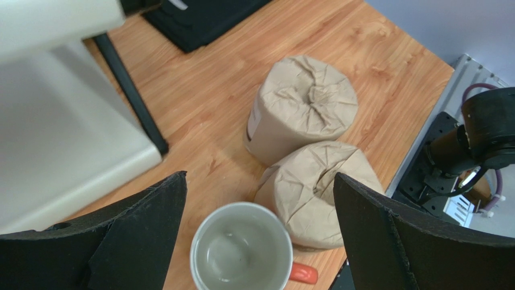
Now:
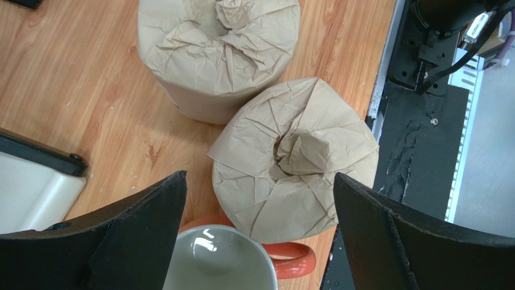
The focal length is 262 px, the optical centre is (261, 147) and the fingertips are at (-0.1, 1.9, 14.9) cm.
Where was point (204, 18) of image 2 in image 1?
[300, 91]
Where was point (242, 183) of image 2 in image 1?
[293, 186]
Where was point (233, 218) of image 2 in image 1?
[280, 205]
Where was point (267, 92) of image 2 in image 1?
[325, 142]
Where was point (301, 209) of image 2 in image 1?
[326, 220]
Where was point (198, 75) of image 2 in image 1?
[289, 115]
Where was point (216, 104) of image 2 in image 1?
[287, 139]
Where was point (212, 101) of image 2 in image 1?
[288, 135]
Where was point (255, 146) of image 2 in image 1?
[310, 168]
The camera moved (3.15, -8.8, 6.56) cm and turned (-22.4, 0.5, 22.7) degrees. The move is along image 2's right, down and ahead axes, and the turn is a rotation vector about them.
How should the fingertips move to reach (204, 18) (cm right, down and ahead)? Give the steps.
In image 1: (300, 91)
Lens distortion: small
With the camera's turn undone = (300, 91) rotated by (22.4, -0.5, -22.7) degrees = (253, -43)
Parallax in y = -43 - 18 = -61 px
Pixels from centre = -43 - 147 = -190 px
Depth = (focal length * move down - pixels from centre * move ahead) / parallax = (262 * (-8.8) - (-190) * 6.56) / (-61) = (-2305.6 - (-1246.4)) / (-61) = -1059.2 / (-61) = 17.4 cm
Right of the camera = (x - centre x) * depth / focal length = (204 - 261) * 17.4 / 262 = -3.8 cm
Down from the camera = (y - centre y) * depth / focal length = (18 - 147) * 17.4 / 262 = -8.6 cm
Offset = (right, down, depth) - fingertips = (-3.8, -8.6, 17.4) - (-0.1, 1.9, 14.9) = (-3.7, -10.5, 2.5) cm
If I closed now, would that point be between the fingertips? no
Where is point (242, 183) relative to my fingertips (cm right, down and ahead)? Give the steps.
In image 1: (293, 186)
Lens distortion: small
With the camera's turn undone = (293, 186) rotated by (22.4, -0.5, -22.7) degrees = (284, 69)
Parallax in y = 69 - 183 = -114 px
Pixels from centre = 69 - 147 = -78 px
Depth = (focal length * move down - pixels from centre * move ahead) / parallax = (262 * (-8.8) - (-78) * 6.56) / (-114) = (-2305.6 - (-511.68)) / (-114) = -1793.92 / (-114) = 15.7 cm
Right of the camera = (x - centre x) * depth / focal length = (242 - 261) * 15.7 / 262 = -1.1 cm
Down from the camera = (y - centre y) * depth / focal length = (183 - 147) * 15.7 / 262 = 2.2 cm
Offset = (right, down, depth) - fingertips = (-1.1, 2.2, 15.7) - (-0.1, 1.9, 14.9) = (-1.0, 0.3, 0.8) cm
If I closed now, would that point be between the fingertips? yes
